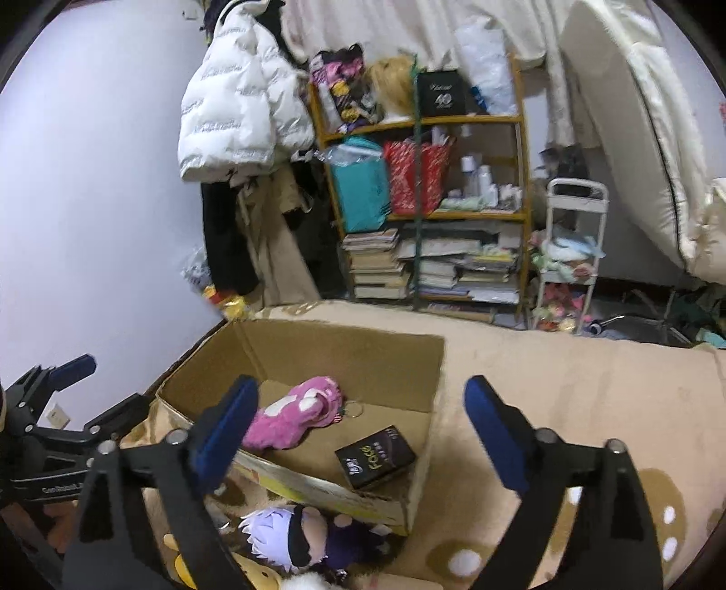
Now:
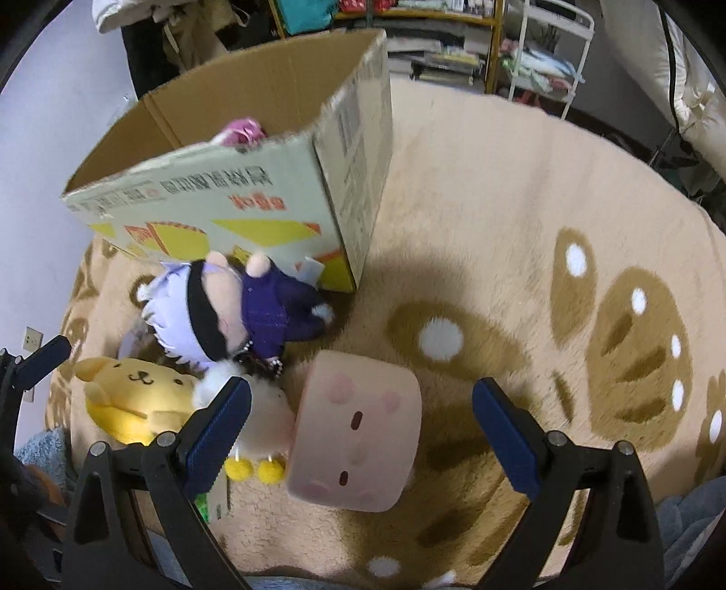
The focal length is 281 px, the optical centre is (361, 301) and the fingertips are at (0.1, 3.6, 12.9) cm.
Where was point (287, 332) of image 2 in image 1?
[357, 559]
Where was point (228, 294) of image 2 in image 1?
[318, 533]
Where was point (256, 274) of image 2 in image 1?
[340, 525]
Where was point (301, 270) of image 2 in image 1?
[375, 528]
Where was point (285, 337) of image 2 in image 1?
[354, 561]
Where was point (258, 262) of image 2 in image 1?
[344, 518]
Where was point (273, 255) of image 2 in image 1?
[356, 517]
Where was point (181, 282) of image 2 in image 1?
[283, 522]
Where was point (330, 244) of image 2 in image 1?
[398, 523]
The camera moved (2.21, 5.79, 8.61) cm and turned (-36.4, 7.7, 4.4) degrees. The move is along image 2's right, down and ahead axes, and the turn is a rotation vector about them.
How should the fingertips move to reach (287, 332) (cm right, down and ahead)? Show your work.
In image 1: (357, 559)
Lens distortion: too large to triangulate
Depth by eye ≈ 15.1 cm
Right of the camera ≈ -4.1 cm
Down from the camera ≈ 1.8 cm
From the fingertips = (right, down, depth) − fingertips = (-4.1, 1.8, 15.1) − (0.1, 3.6, 12.9) = (-4.2, -1.8, 2.2) cm
Between the fingers? no
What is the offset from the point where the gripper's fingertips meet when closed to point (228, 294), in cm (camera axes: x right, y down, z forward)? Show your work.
In image 1: (318, 533)
Lens distortion: too large to triangulate
Depth by eye ≈ 13.8 cm
Right of the camera ≈ -7.1 cm
Down from the camera ≈ -0.4 cm
From the fingertips = (right, down, depth) − fingertips = (-7.1, -0.4, 13.8) − (0.1, 3.6, 12.9) = (-7.2, -4.0, 0.9) cm
Between the fingers? no
